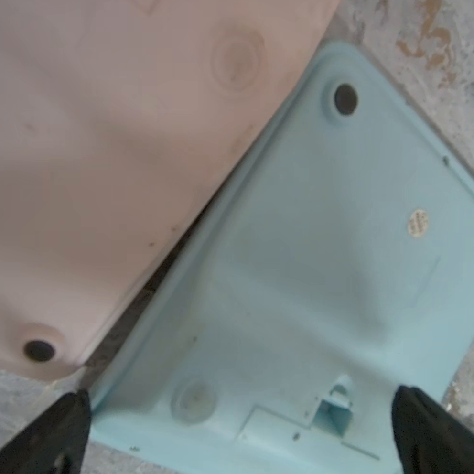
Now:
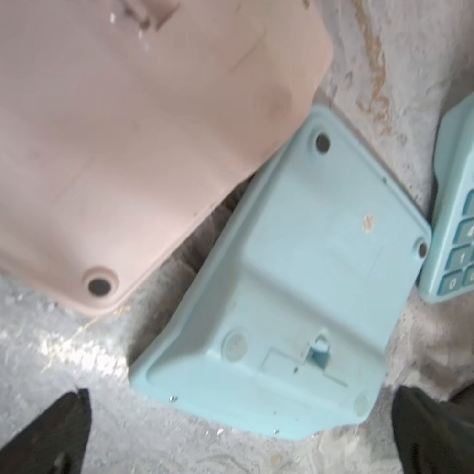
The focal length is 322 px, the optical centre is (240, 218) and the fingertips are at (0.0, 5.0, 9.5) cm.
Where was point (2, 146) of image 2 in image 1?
out of view
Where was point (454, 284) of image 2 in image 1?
out of view
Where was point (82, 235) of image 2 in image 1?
[1, 286]
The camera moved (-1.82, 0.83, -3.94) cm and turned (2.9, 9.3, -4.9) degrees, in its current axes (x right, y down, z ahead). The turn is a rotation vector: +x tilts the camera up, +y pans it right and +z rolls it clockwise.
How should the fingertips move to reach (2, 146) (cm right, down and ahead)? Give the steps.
Same point in image 1: out of view, so can't triangulate
Depth ≈ 8.5 cm
Right of the camera = (x − centre x) × depth ÷ focal length = (2 − 240) × 8.5 ÷ 322 = -6.3 cm
Down from the camera = (y − centre y) × depth ÷ focal length = (146 − 218) × 8.5 ÷ 322 = -1.9 cm
Offset = (right, down, depth) − fingertips = (-6.3, -1.9, 8.5) − (0.0, 5.0, 9.5) = (-6.3, -6.9, -1.0) cm
Between the fingers? no
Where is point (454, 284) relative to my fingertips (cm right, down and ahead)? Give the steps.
Same point in image 1: out of view, so can't triangulate
Depth ≈ 19.4 cm
Right of the camera ≈ 12.9 cm
Down from the camera ≈ 3.7 cm
Offset = (right, down, depth) − fingertips = (12.9, 3.7, 19.4) − (0.0, 5.0, 9.5) = (12.9, -1.3, 9.9) cm
Between the fingers? no
